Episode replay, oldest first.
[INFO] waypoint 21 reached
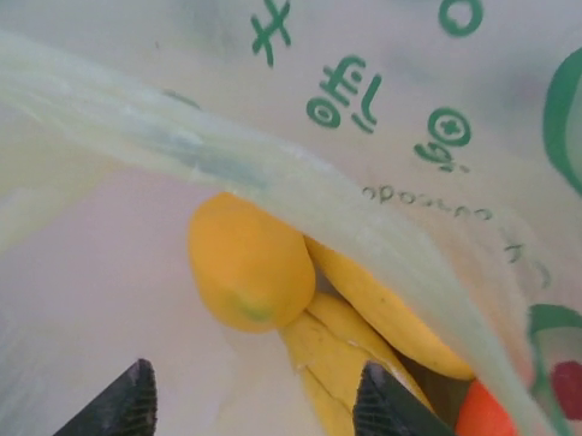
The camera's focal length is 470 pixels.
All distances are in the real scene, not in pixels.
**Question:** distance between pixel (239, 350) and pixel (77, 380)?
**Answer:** 0.119 m.

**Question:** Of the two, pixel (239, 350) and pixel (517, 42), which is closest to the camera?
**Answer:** Pixel (517, 42).

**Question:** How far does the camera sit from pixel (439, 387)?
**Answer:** 0.235 m.

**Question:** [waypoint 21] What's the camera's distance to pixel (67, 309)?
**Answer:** 0.322 m.

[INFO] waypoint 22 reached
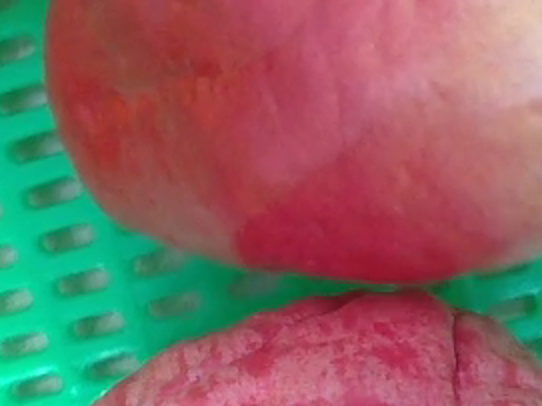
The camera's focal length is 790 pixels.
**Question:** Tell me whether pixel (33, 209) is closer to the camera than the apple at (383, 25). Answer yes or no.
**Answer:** No.

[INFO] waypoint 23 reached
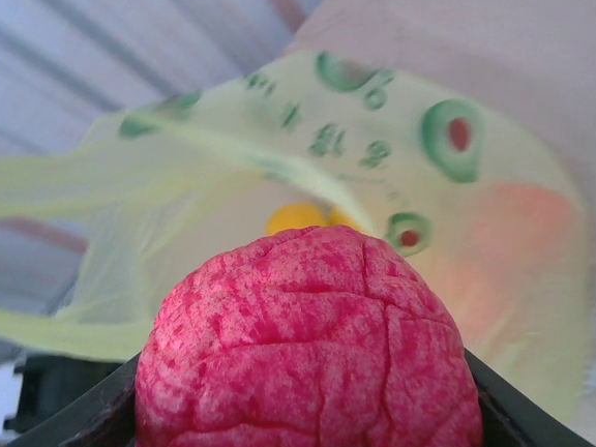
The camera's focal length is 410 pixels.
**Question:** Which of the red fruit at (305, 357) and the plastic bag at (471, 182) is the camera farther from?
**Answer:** The plastic bag.

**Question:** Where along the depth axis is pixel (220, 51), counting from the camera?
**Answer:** 0.639 m.

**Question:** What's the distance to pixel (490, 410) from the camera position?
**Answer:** 0.068 m.

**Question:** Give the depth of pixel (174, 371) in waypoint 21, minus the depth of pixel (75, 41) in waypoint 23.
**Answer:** -0.219 m.

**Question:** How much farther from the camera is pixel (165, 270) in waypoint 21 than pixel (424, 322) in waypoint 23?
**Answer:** 0.263 m.

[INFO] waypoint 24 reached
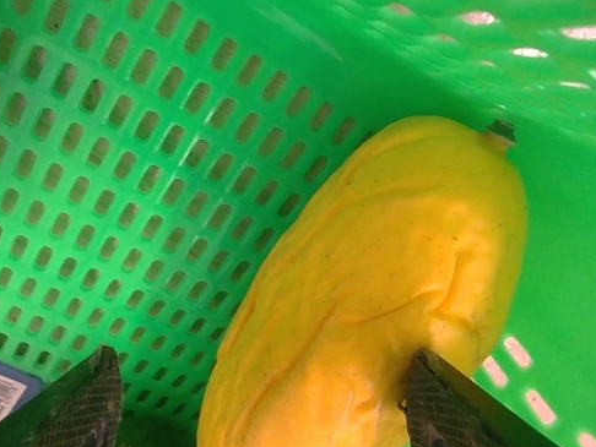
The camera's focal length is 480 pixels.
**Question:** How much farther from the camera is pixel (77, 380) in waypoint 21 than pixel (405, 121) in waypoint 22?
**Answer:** 0.251 m.

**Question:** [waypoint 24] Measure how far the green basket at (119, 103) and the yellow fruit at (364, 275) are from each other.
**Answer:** 0.063 m.

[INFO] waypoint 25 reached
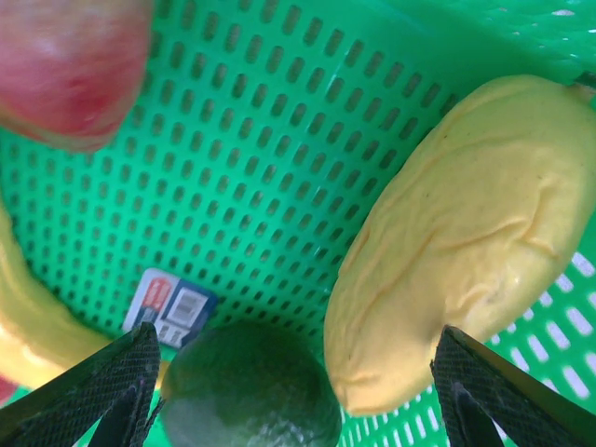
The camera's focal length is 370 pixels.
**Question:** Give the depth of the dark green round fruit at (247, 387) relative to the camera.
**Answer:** 0.135 m.

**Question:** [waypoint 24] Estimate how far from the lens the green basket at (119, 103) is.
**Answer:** 0.102 m.

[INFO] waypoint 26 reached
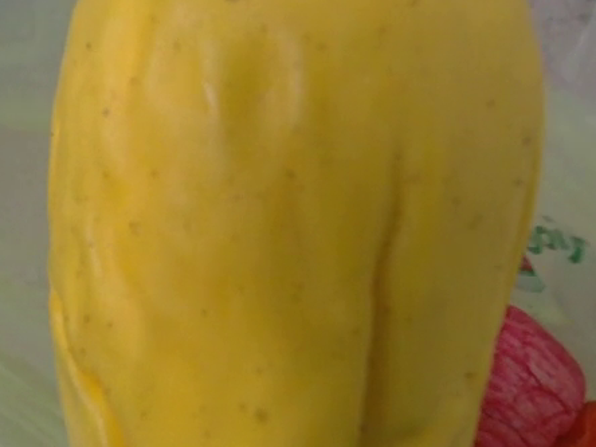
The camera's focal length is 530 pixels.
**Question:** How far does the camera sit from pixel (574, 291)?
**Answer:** 0.323 m.

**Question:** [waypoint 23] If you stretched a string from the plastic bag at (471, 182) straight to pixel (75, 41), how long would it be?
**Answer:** 0.520 m.

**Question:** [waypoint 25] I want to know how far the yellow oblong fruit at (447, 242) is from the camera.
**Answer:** 0.093 m.

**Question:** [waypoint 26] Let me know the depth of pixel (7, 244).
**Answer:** 0.335 m.

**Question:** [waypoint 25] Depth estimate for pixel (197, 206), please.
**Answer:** 0.136 m.

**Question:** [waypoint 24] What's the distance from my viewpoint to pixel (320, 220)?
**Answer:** 0.103 m.

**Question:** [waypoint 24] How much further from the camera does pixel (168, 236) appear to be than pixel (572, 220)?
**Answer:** 0.027 m.

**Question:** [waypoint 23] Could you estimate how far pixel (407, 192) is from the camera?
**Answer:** 0.294 m.

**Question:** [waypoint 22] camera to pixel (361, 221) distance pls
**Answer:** 0.069 m.

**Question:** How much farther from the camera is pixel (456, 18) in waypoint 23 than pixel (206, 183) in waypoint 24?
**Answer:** 0.342 m.

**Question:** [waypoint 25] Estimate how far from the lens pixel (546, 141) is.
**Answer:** 0.082 m.

